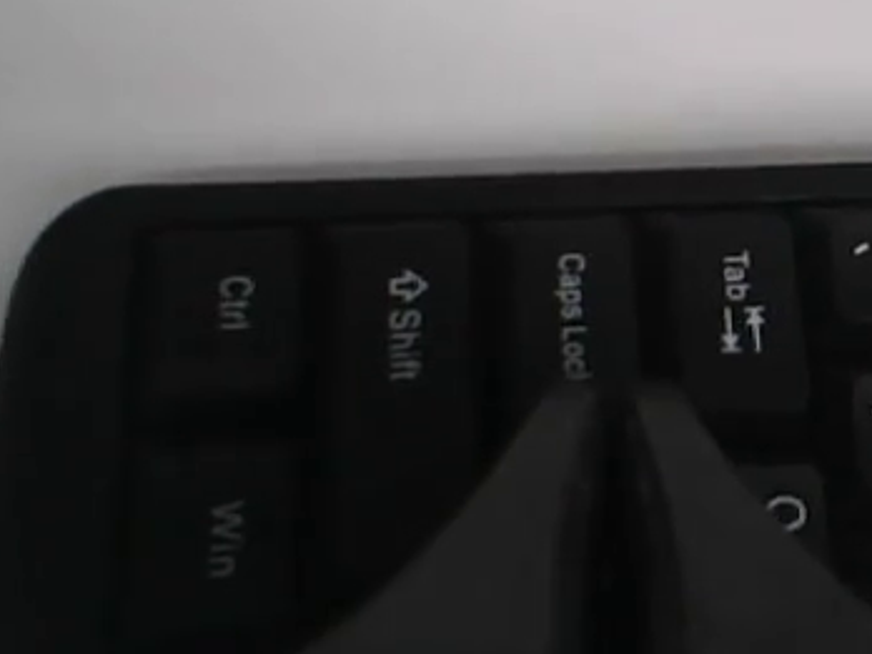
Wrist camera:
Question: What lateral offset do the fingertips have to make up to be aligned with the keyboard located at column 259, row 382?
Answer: Left 3.8 centimetres

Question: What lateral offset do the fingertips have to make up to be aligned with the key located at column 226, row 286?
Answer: Left 4.2 centimetres

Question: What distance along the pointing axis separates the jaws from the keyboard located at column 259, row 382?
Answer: 1.8 centimetres

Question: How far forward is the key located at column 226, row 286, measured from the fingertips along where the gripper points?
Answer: 2.5 centimetres

